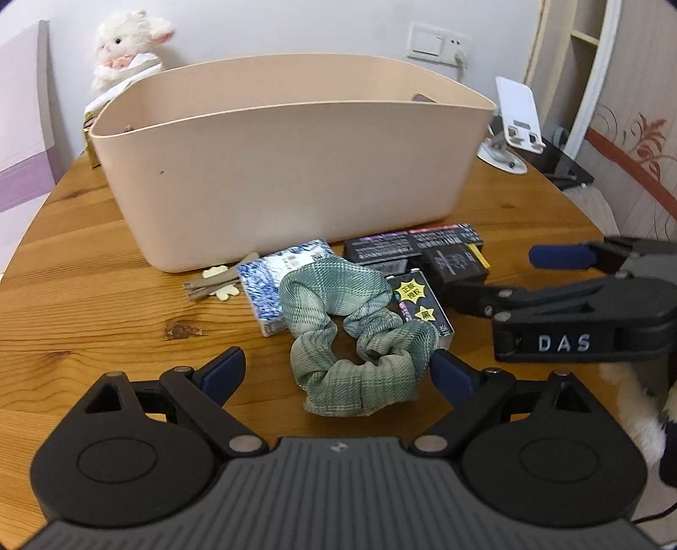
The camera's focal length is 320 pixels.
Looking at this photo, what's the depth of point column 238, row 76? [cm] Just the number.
26.7
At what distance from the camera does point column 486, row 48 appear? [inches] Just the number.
22.2
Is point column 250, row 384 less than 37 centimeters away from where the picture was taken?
Yes
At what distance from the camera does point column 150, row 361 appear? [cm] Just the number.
16.1
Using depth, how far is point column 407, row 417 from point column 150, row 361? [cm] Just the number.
15.2
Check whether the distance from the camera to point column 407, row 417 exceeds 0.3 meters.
No
